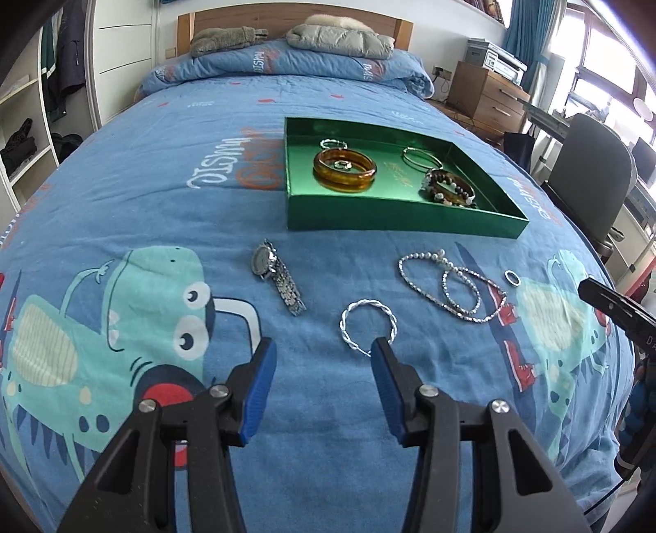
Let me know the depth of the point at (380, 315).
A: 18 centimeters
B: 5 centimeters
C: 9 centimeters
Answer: A
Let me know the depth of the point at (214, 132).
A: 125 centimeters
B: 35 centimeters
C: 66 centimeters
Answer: B
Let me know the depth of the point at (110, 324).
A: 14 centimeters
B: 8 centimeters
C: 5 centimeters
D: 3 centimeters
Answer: A
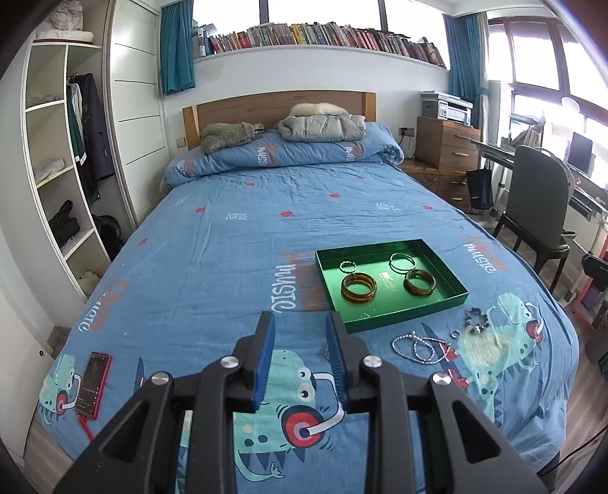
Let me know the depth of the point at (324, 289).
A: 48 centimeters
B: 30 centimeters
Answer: A
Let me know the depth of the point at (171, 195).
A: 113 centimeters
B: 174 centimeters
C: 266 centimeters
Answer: A
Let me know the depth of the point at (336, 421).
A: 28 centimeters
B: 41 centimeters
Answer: A
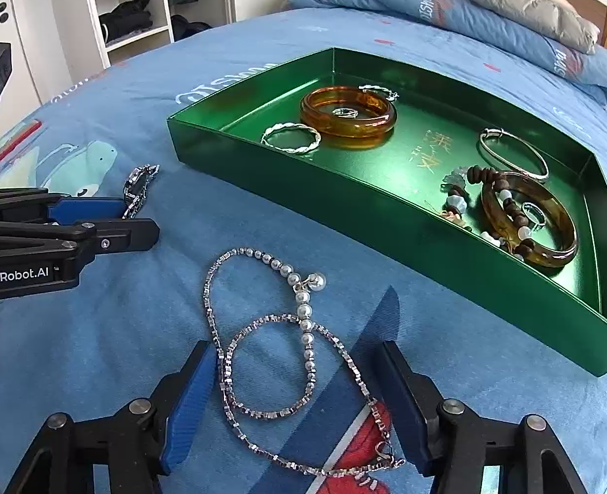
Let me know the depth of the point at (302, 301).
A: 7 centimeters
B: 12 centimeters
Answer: B
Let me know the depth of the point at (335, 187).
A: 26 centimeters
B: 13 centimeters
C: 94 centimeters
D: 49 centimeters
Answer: B
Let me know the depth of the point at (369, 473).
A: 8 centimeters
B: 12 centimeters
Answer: A
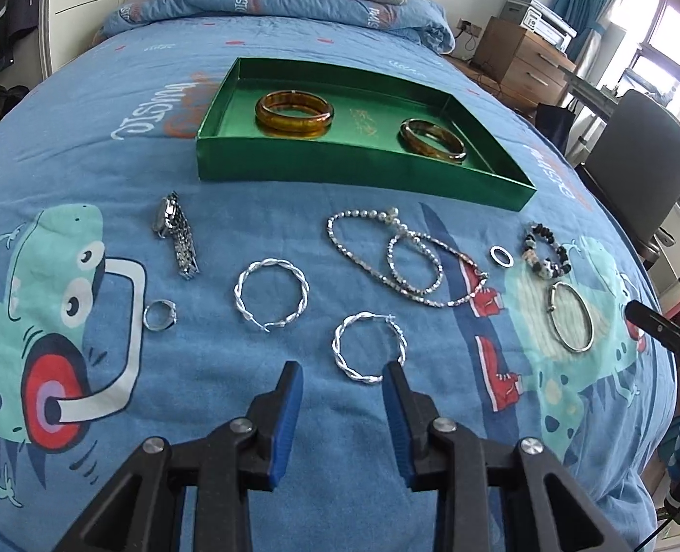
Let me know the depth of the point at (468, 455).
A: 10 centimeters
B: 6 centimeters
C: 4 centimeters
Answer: B
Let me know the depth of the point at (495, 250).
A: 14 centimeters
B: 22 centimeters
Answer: B
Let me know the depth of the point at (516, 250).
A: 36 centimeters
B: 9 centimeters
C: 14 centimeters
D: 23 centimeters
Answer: D
